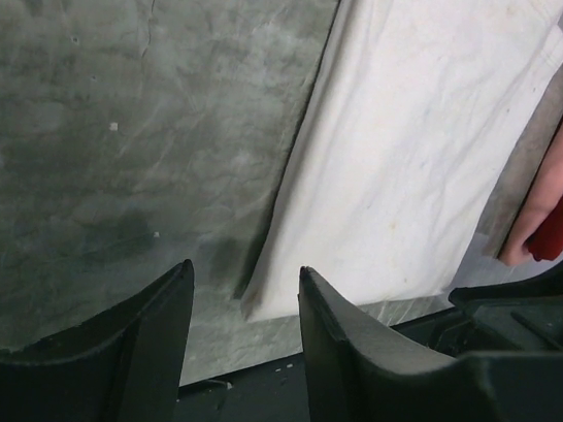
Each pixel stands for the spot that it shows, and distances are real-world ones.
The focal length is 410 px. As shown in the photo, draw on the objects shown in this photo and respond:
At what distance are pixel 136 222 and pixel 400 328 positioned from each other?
0.299 m

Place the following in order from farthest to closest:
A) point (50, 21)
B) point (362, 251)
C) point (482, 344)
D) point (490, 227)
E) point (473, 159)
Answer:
point (482, 344)
point (490, 227)
point (473, 159)
point (362, 251)
point (50, 21)

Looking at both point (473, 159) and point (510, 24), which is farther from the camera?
point (473, 159)

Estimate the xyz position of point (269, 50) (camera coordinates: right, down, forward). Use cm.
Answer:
(-0.5, -6.2, 15.7)

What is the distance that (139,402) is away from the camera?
0.280ft

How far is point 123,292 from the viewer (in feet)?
0.494

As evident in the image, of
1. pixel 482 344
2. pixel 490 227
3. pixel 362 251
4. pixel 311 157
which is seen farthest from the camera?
pixel 482 344

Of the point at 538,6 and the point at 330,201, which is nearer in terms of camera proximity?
the point at 330,201

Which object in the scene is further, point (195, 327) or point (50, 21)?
point (195, 327)

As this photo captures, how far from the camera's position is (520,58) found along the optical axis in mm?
262

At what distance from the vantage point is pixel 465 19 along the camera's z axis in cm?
21.4

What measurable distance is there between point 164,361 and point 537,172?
1.710ft

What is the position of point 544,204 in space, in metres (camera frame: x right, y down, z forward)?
(0.310, -0.007, 0.487)

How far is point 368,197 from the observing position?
219mm

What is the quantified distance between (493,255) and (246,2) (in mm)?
470

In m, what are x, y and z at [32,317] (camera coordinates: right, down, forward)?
(-0.083, 0.035, 0.129)

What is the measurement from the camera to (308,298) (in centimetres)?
12.1

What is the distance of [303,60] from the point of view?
0.171 metres

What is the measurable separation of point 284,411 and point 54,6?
0.844 ft

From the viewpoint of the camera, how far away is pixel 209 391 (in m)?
0.206

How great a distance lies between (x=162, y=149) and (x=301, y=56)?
0.072 meters

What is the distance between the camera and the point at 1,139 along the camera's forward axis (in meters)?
0.105

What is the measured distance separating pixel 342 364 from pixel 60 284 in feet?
0.344
